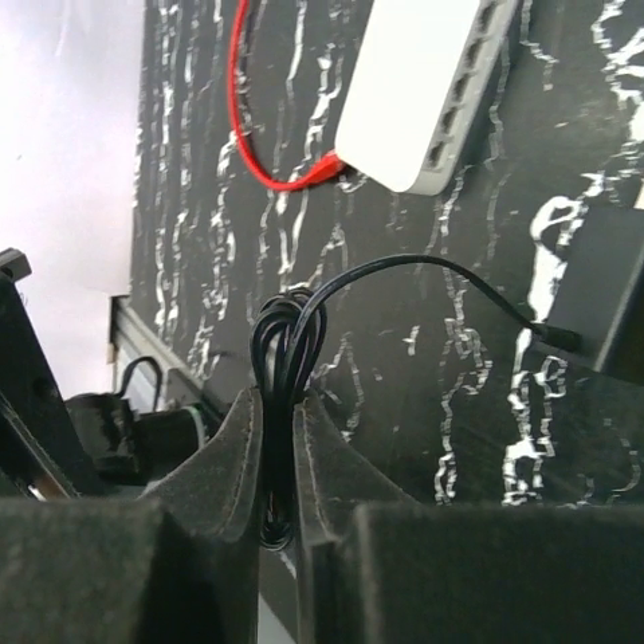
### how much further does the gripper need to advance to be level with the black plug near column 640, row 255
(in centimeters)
4.6 cm

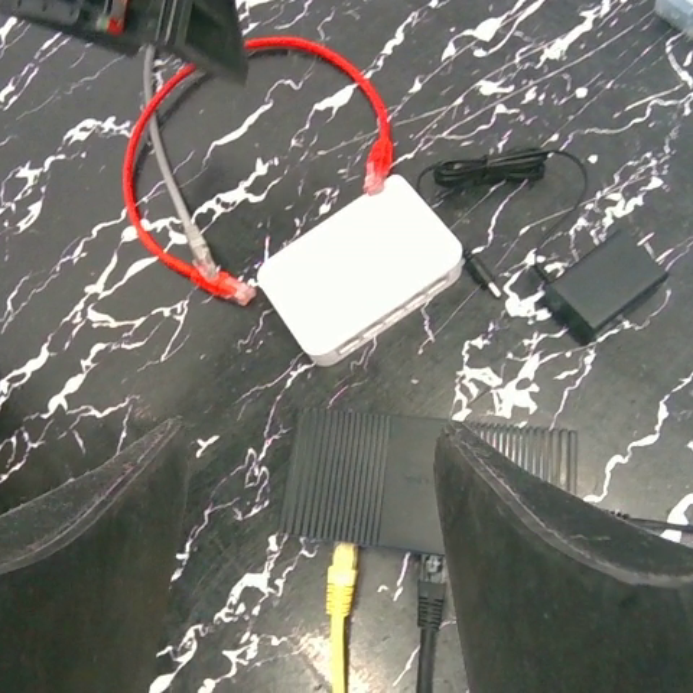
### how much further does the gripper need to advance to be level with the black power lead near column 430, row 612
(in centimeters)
1.6 cm

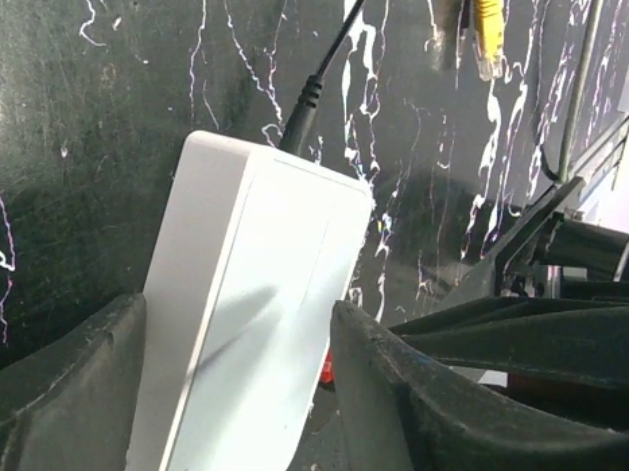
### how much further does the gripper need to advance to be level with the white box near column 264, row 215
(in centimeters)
1.4 cm

